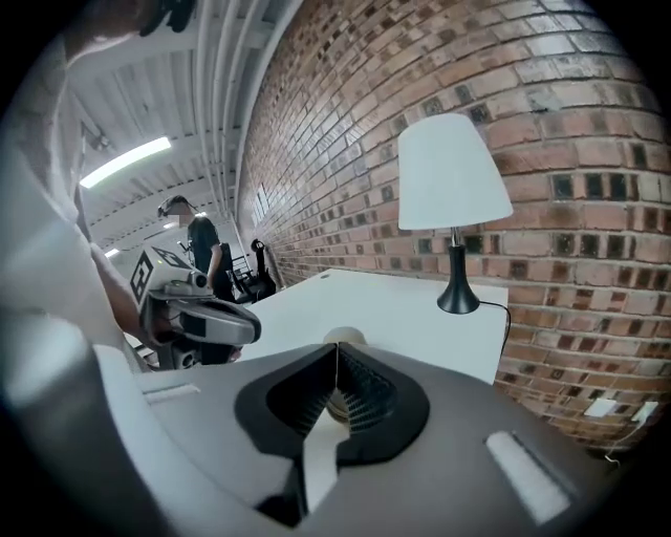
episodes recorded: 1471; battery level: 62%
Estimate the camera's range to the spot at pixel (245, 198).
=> It's about 2.479 metres away.
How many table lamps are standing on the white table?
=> Just one
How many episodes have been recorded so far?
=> So far, 1471 episodes have been recorded.
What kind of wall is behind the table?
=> The wall behind the table is made of brick.
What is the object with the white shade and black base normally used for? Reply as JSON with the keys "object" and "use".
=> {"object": "table lamp", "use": "lighting up a room or a desk"}
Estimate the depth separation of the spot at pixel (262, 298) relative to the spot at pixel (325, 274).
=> Estimated 1.146 metres.
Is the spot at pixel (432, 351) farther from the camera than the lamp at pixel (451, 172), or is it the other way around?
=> The spot at pixel (432, 351) is farther.
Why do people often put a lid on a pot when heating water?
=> A lid keeps the heat in, so the water boils sooner.
